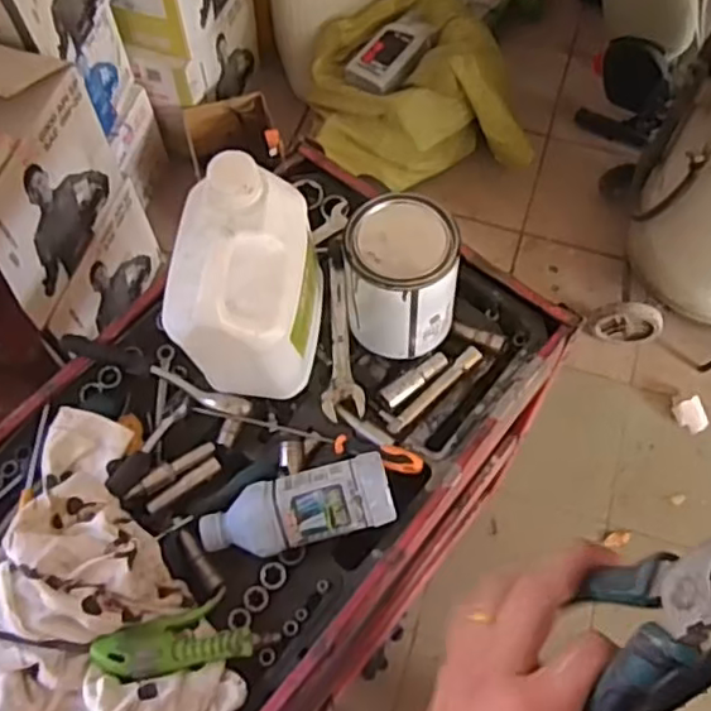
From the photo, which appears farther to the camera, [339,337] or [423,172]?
[423,172]

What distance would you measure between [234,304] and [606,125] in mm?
1518

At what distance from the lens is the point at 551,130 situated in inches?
73.84

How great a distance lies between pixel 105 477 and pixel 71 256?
755 millimetres

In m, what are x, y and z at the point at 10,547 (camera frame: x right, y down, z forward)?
(-0.266, 0.147, 0.609)

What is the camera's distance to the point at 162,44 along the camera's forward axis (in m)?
1.595

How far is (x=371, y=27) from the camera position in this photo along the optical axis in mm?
1651

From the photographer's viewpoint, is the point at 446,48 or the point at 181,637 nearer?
the point at 181,637

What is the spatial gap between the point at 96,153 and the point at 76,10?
243 mm

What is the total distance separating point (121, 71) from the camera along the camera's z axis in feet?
5.209

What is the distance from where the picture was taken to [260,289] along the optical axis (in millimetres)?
611

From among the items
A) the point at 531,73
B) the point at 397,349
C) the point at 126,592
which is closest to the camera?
the point at 126,592

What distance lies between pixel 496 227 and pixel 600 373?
42.4 cm

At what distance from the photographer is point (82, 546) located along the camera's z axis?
627 millimetres

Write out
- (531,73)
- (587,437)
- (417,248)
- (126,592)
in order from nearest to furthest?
1. (126,592)
2. (417,248)
3. (587,437)
4. (531,73)

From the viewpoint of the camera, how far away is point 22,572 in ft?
2.005

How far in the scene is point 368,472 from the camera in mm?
690

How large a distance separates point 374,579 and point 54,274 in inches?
35.76

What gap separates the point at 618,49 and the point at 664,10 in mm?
239

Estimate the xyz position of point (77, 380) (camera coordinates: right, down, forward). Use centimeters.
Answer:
(-27.7, 2.4, 77.9)

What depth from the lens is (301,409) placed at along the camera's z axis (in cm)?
78.6

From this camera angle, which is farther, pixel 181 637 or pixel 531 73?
pixel 531 73

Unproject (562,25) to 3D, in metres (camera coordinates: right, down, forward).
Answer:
(0.561, -0.894, 2.043)
